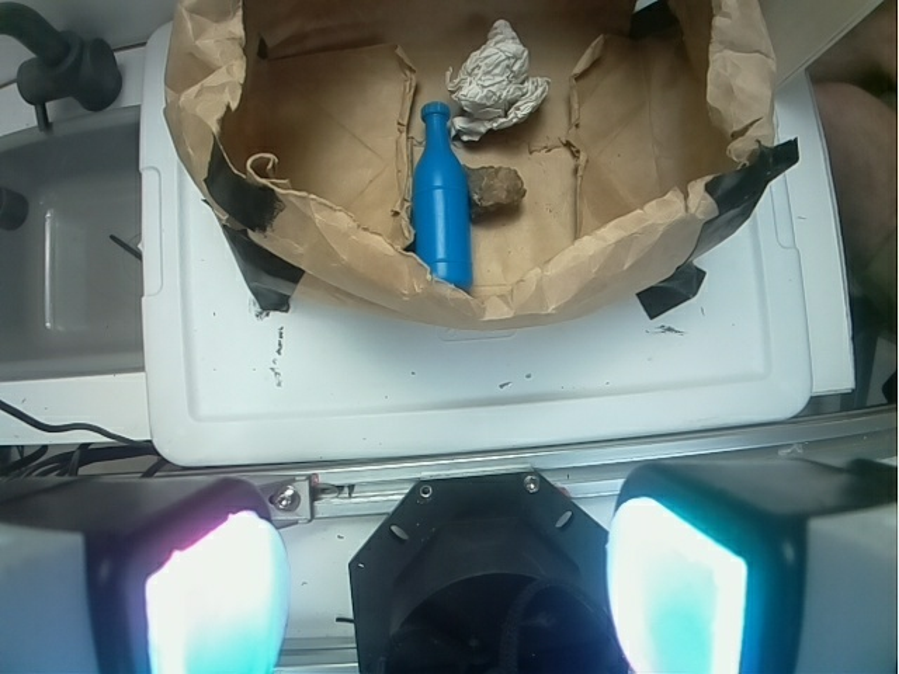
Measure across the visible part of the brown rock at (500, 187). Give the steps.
Physical size ≈ 2.9 cm
Edge pixels: (471, 193), (522, 184)
Size in pixels = √((522 - 471)² + (193 - 184)²) = 52 px
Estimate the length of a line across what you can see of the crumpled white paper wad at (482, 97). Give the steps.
Physical size ≈ 5.9 cm
Edge pixels: (451, 129), (529, 52)
Size in pixels = √((529 - 451)² + (129 - 52)²) = 110 px
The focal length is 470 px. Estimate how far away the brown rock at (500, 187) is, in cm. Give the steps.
Depth = focal length × physical size / size in pixels = 470 × 2.9 / 52 = 26.2 cm
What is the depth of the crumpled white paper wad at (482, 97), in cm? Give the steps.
Depth = focal length × physical size / size in pixels = 470 × 5.9 / 110 = 25.2 cm
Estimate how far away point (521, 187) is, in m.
0.261
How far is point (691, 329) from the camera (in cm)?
27.8
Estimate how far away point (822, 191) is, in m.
0.282
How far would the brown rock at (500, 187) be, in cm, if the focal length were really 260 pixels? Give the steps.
Depth = focal length × physical size / size in pixels = 260 × 2.9 / 52 = 14.5 cm
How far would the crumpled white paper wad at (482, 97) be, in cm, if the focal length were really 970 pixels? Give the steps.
Depth = focal length × physical size / size in pixels = 970 × 5.9 / 110 = 52.0 cm
